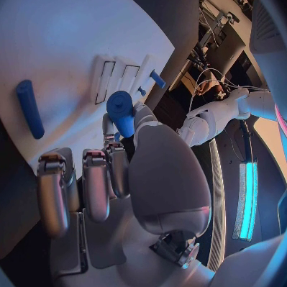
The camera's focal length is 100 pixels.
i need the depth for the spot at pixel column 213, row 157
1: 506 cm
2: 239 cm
2: 239 cm
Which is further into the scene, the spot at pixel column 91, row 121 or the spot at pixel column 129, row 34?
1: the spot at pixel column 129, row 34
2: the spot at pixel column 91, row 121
2: the spot at pixel column 91, row 121
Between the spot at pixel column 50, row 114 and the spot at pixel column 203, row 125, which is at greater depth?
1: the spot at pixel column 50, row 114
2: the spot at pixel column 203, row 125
2: the spot at pixel column 203, row 125
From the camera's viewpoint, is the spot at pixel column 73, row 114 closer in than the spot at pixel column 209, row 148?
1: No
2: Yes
2: Yes
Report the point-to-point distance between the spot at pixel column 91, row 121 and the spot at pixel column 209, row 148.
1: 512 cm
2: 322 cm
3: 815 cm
2: 322 cm
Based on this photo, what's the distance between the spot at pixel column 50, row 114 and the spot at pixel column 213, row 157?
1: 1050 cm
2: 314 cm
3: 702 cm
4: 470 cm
2: 314 cm
